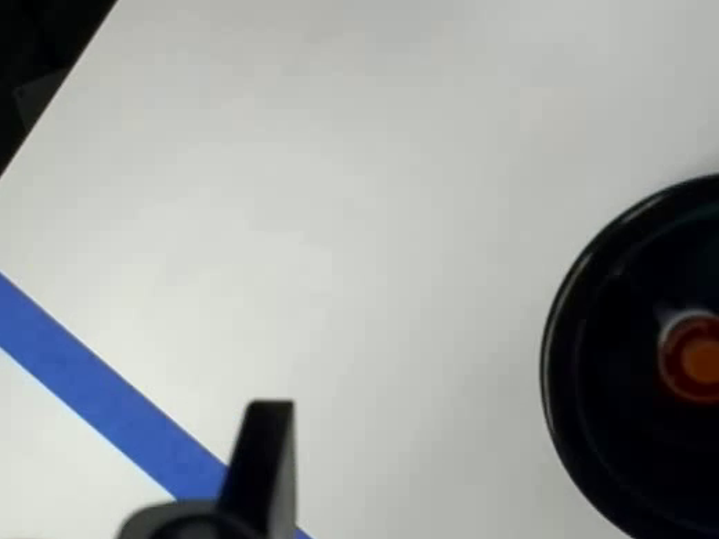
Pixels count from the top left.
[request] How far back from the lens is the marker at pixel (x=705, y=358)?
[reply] 218 mm
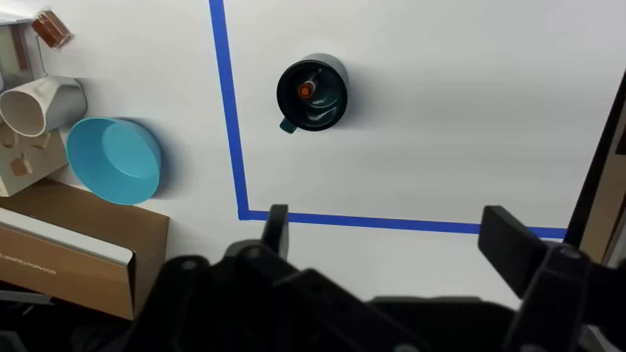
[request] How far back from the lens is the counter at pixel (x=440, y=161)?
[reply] 635 mm
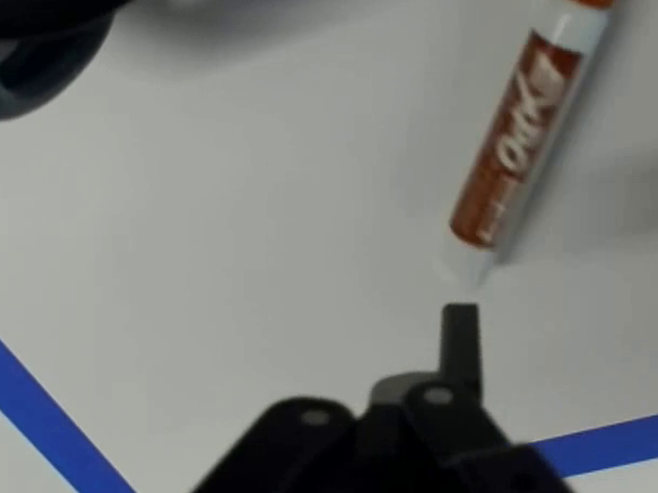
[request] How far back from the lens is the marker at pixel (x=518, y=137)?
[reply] 219 mm
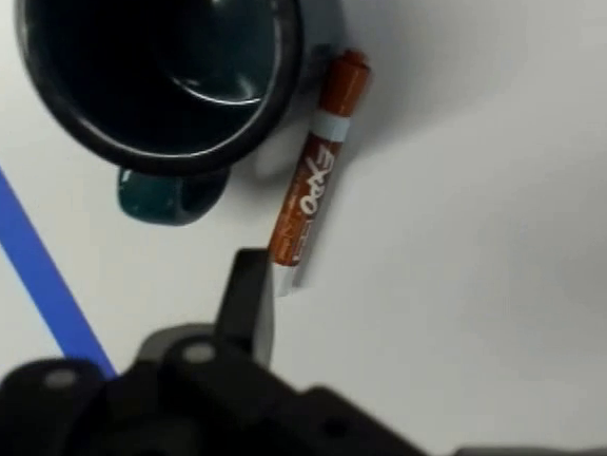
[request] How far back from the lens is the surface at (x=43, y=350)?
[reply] 434 mm
